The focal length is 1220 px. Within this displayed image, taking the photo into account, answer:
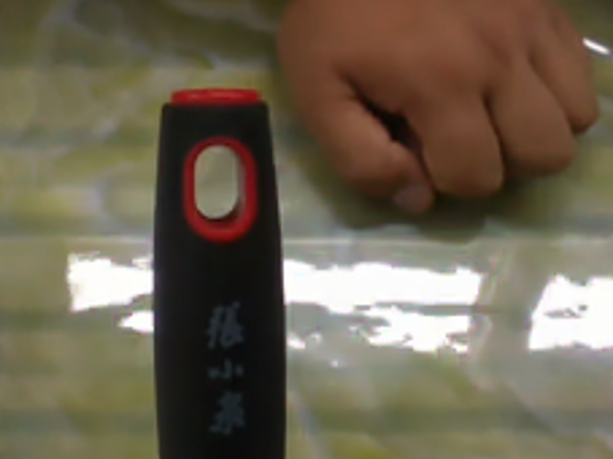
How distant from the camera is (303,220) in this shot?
480mm

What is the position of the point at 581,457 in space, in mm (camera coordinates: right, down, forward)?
(99, 82, 443)

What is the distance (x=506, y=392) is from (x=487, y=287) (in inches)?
1.67

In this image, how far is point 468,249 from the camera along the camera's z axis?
0.478 metres

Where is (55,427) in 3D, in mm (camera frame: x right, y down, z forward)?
(-91, 72, 436)

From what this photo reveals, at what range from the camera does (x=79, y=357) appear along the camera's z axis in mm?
448

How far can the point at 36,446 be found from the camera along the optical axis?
17.03 inches

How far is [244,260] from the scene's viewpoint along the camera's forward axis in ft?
0.483

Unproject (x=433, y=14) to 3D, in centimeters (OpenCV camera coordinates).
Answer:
(4.8, -8.2, 46.8)

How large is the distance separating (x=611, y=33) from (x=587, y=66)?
37mm

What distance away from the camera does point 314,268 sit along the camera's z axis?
47.1 cm

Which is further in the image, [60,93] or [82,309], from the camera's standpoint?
[60,93]

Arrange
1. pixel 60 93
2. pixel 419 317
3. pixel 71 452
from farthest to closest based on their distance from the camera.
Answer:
pixel 60 93 > pixel 419 317 > pixel 71 452

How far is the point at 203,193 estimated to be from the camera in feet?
0.480

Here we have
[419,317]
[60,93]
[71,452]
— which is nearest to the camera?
[71,452]

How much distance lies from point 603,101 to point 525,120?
0.210ft

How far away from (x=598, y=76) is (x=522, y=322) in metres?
0.116

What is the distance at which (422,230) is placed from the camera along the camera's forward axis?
48.1 cm

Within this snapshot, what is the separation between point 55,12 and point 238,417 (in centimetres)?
39.6

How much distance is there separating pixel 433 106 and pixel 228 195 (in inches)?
12.58

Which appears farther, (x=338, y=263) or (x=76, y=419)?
(x=338, y=263)

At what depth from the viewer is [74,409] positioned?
1.443 ft

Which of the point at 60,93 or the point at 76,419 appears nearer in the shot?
the point at 76,419
